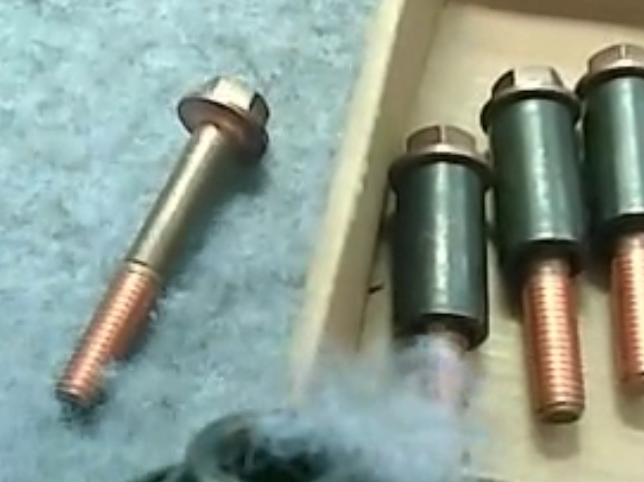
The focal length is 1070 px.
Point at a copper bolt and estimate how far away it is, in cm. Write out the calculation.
Pixel: (222, 115)
Edge pixels: (120, 360), (241, 84)
Size in the image = sqrt((241 - 120)^2 + (360 - 84)^2) = 301 px
Physical size ≈ 6.2 cm
Distance = focal length * physical size / size in the image = 1070 * 6.2 / 301 = 22.0 cm
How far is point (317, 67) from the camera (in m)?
0.245
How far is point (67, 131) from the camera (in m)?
0.235
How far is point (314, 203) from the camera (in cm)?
22.6
